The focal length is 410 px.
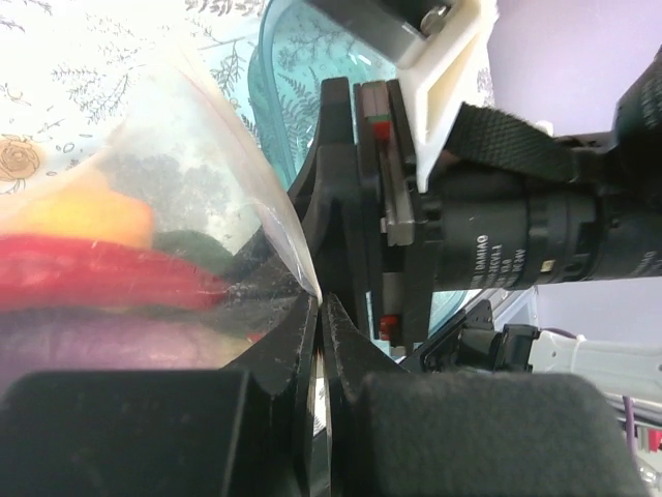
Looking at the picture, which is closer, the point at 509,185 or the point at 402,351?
the point at 509,185

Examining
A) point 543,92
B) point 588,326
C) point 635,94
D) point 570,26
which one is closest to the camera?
point 635,94

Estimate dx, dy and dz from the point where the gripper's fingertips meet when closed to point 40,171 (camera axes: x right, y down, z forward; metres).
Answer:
(-0.194, -0.074, 0.128)

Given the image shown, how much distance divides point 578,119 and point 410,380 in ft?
2.574

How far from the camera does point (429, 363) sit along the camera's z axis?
594 mm

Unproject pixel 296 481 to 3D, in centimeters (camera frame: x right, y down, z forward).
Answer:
(-0.5, 4.1, 7.2)

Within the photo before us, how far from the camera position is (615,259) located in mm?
137

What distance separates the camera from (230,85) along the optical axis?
0.369 metres

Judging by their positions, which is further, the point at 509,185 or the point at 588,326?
the point at 588,326

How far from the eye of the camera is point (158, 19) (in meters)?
0.325

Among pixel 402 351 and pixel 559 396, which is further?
pixel 402 351

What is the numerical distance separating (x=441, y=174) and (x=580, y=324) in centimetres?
82.0

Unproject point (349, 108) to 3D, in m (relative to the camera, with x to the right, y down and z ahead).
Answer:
(0.009, -0.050, 0.141)

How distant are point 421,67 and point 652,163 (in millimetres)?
74

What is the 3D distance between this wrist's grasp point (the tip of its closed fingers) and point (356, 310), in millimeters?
15

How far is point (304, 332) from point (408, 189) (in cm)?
5.0

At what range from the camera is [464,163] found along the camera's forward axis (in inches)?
5.56

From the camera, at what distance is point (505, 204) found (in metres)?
0.135

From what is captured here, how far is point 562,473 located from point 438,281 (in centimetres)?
12.1

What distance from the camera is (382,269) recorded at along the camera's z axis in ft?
0.455

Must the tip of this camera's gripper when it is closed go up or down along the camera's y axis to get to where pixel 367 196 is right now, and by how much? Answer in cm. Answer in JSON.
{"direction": "up", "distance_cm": 3.4}

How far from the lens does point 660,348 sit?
39.4 centimetres

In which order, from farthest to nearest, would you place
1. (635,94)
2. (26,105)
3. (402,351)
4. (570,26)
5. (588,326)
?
(588,326)
(570,26)
(26,105)
(402,351)
(635,94)

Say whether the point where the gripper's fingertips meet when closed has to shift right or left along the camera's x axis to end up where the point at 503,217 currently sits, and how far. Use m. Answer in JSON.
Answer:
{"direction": "right", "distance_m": 0.061}

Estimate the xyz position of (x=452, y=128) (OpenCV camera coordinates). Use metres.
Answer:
(0.042, -0.040, 0.131)

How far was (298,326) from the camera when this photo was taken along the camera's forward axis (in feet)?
0.344

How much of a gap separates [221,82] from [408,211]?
0.312 meters
